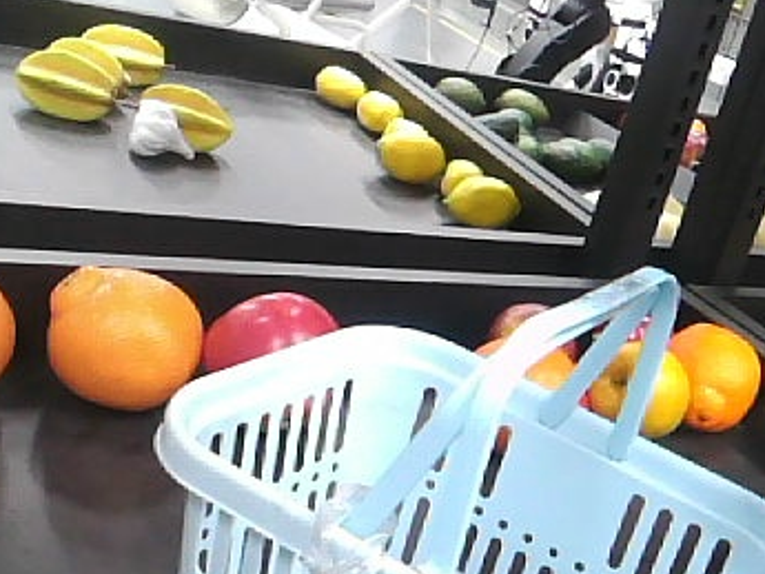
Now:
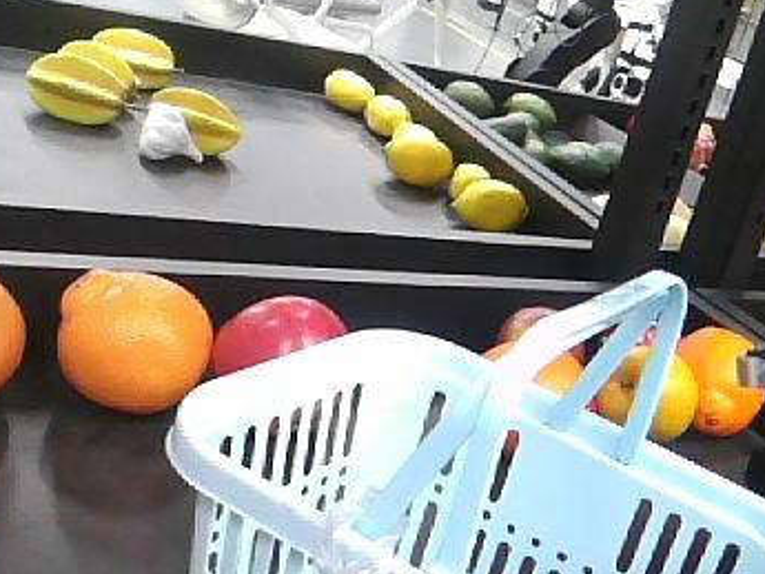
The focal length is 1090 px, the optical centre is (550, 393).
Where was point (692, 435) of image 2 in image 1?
[685, 431]
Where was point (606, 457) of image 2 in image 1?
[598, 454]
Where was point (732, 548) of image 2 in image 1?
[724, 543]
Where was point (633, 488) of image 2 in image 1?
[625, 484]
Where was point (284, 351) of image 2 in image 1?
[276, 347]
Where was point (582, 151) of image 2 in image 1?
[574, 148]
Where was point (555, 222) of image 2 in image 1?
[547, 219]
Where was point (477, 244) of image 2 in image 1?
[469, 241]
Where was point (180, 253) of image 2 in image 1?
[171, 250]
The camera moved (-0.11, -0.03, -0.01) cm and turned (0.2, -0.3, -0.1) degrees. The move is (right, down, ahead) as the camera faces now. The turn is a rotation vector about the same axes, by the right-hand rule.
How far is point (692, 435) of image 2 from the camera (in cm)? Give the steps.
Match in image 1: (685, 431)
Lens distortion: small
Without the rotation = (685, 431) rotated by (-0.2, 0.3, 0.1) degrees = (691, 435)
Shift in x = 691 − 692 = -1 px, too small to triangulate
Depth ≈ 94.2 cm
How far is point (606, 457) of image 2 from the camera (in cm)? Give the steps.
Match in image 1: (598, 454)
Lens distortion: small
Without the rotation = (598, 454) rotated by (-0.2, 0.3, 0.1) degrees = (604, 458)
Shift in x = 604 − 606 = -2 px, too small to triangulate
Depth ≈ 56.3 cm
